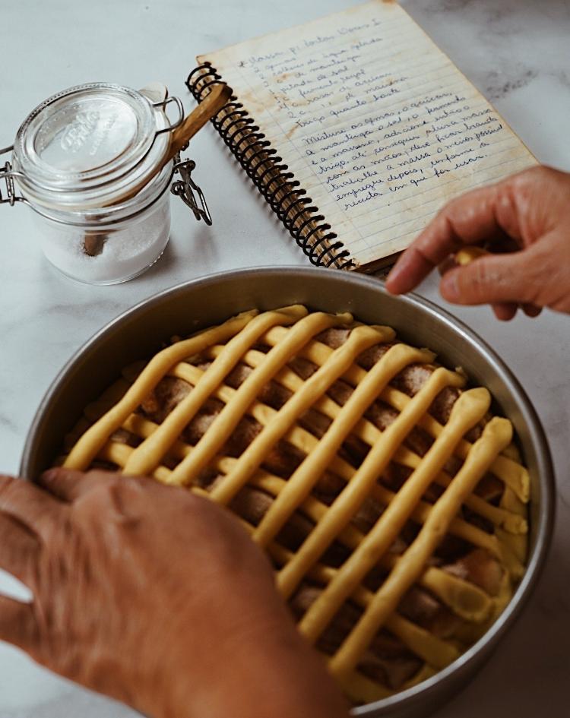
10 centimetres: is the round metal cake pan wider than that? Write 1 for yes and 0 for no.
Answer:
1
Measure the pie at (x=336, y=480) to the round metal cake pan at (x=324, y=298), straight line. Answer in centimetres. Just the number.
Answer:
11.1
Estimate the camera's range to the pie dough strip at (x=327, y=574). Answer in centimetres. Just the number.
Answer:
53.8
What's the depth of the pie in this frame in centimetres? Just the number.
Answer:
56.9
What's the biggest dimension of the pie dough strip at (x=327, y=574) in centimetres? Just the number.
Answer:
18.1
